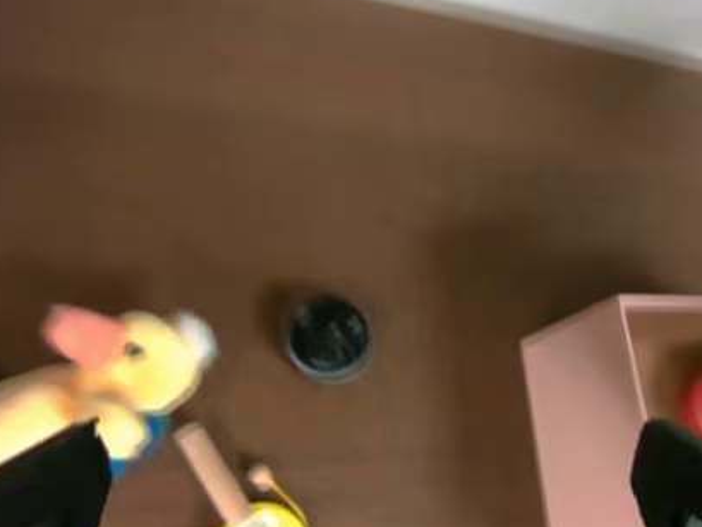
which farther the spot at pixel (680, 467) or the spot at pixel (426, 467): the spot at pixel (426, 467)
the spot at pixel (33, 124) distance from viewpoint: 37.1 cm
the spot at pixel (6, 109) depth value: 37.1 cm
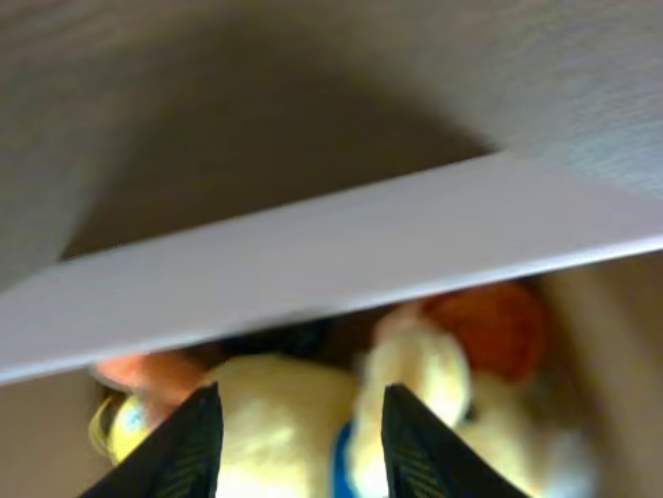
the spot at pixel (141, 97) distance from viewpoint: 16.2 cm
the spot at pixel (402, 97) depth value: 16.1 cm
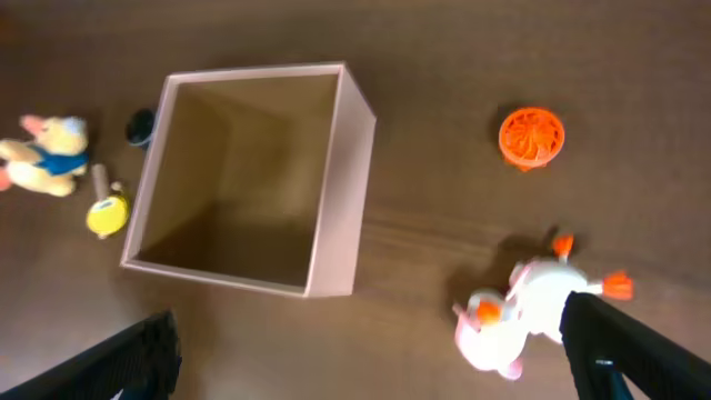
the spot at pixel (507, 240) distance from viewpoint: 31.9 cm
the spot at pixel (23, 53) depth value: 62.4 cm
